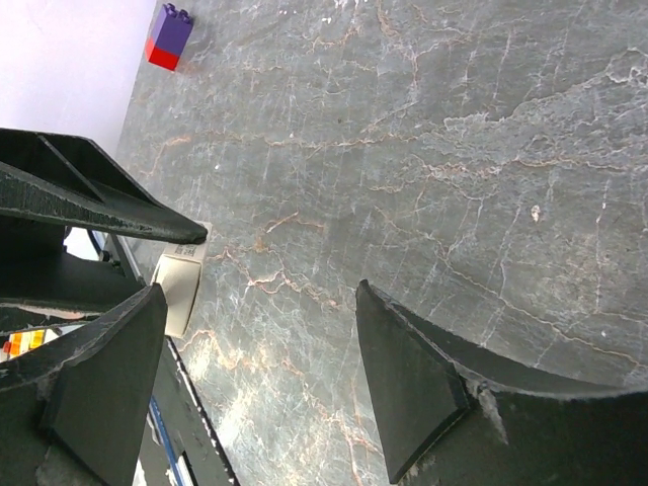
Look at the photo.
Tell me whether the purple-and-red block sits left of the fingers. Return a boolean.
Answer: true
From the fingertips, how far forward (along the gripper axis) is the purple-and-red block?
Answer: 404 mm
